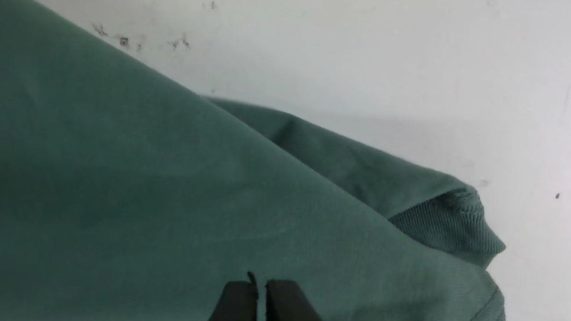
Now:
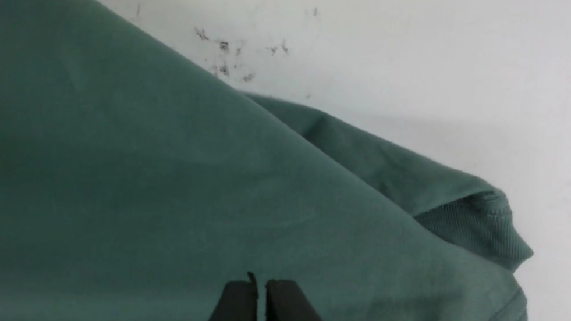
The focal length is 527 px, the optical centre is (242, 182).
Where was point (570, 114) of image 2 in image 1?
[457, 98]
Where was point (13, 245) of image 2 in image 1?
out of view
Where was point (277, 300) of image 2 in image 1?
on the gripper
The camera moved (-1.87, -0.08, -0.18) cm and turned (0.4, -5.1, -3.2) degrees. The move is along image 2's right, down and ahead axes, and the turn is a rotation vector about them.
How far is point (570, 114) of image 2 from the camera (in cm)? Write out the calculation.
In image 1: (457, 98)
Lens distortion: small
With the camera's turn undone = (457, 98) rotated by (-0.4, 5.1, 3.2) degrees = (518, 112)
Parallax in x = 518 - 570 = -52 px
Pixels from centre = 518 - 242 = 276 px
Depth = (focal length × move right - pixels from centre × move ahead) / parallax = (527 × (-1.87) - 276 × (-0.18)) / (-52) = (-985.49 - (-49.68)) / (-52) = -935.81 / (-52) = 18.0 cm
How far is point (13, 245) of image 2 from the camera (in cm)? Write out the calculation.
In image 1: out of view, so can't triangulate
Depth by eye ≈ 23.1 cm
